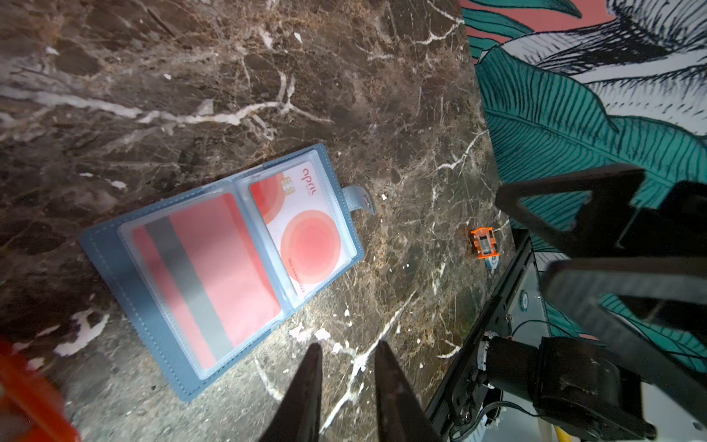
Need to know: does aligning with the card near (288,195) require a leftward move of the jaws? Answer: yes
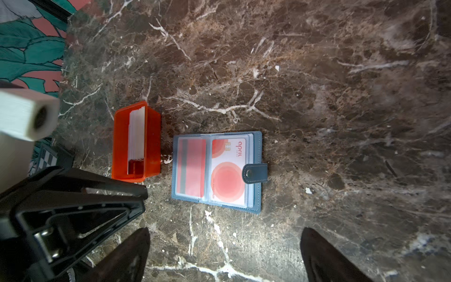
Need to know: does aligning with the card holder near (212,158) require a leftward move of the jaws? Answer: yes
